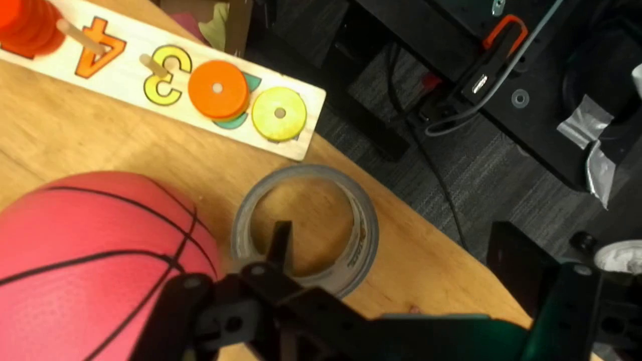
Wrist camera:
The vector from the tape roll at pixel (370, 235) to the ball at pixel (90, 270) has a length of 0.148 meters.
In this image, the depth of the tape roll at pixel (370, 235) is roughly 0.231 meters.
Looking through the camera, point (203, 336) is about 0.105 meters away.
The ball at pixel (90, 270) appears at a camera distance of 0.148 meters.
